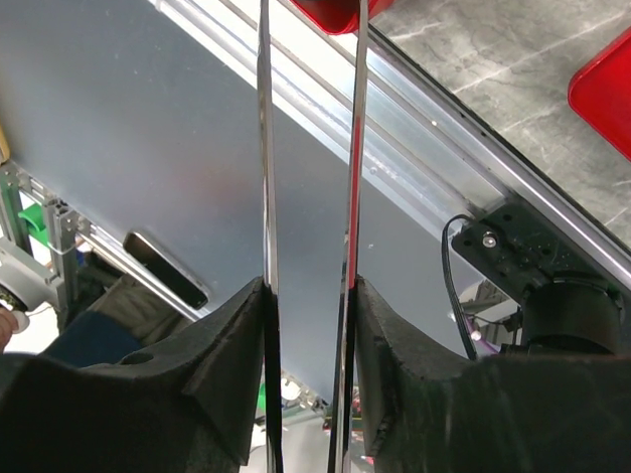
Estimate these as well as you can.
Could you estimate how far the point at (524, 338) is from the camera? A rough figure will do.
Answer:
0.27 metres
Could you estimate how far the point at (323, 26) is from the camera? A rough figure will do.
Answer:
0.20 metres
Could you estimate how far the point at (207, 60) is from the camera? A rough figure will do.
Answer:
0.33 metres
Could you estimate how far the point at (217, 204) is from the camera? A rough figure will do.
Answer:
0.45 metres
Could you estimate how far the point at (230, 462) is from the camera? A rough figure will do.
Answer:
0.09 metres
Could you estimate how far the point at (420, 211) is from the camera? A rough figure will do.
Answer:
0.33 metres
Measure how far the point at (217, 204) and the point at (230, 462) are from each other. A rough figure will do.
Answer:
0.38 metres
